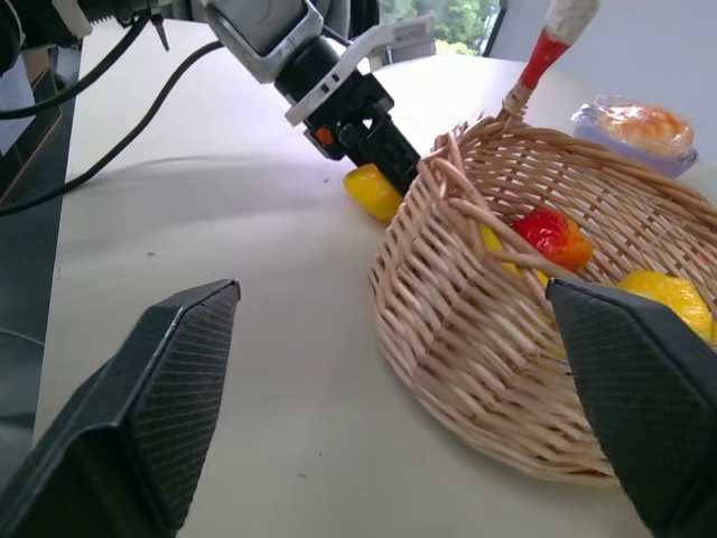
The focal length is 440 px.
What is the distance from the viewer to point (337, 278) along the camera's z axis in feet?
0.88

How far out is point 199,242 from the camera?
0.27m

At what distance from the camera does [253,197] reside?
310 millimetres

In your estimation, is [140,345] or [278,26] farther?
[278,26]

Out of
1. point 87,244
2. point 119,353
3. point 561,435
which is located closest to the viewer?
point 119,353

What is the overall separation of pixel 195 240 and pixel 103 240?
0.05 m

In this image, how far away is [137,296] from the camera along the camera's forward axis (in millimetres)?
233

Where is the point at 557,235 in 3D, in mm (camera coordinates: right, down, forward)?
(130, -21, 281)

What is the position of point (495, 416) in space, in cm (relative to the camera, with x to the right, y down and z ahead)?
(6.1, 6.3, 18.8)

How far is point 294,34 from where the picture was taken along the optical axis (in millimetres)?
258

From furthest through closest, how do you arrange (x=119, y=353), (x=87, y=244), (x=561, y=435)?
(x=87, y=244), (x=561, y=435), (x=119, y=353)

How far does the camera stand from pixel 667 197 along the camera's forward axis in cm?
27.2

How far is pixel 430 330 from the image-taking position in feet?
0.65

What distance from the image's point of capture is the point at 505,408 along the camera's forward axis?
0.18 m

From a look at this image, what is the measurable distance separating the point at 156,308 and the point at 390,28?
0.26m

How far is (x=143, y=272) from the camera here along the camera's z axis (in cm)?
24.6

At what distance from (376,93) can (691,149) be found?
0.39 metres

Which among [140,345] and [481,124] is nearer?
[140,345]

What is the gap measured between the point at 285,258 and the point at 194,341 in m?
0.20

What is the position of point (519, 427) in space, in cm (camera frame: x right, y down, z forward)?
(7.0, 6.6, 18.4)

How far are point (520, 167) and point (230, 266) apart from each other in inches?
7.77

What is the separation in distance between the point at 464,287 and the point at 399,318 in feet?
0.15

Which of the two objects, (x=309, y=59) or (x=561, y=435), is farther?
(x=309, y=59)
